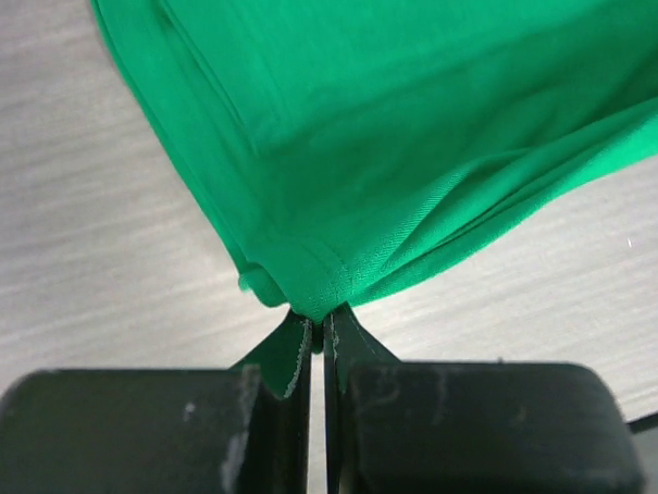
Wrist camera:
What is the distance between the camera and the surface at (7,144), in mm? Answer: 180 millimeters
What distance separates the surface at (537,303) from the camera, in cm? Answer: 27.2 centimeters
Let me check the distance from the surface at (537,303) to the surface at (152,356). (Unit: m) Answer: 0.236 meters
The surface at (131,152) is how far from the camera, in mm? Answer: 191 millimeters
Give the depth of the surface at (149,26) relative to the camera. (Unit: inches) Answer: 6.6 inches
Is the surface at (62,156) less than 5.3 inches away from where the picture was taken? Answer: no
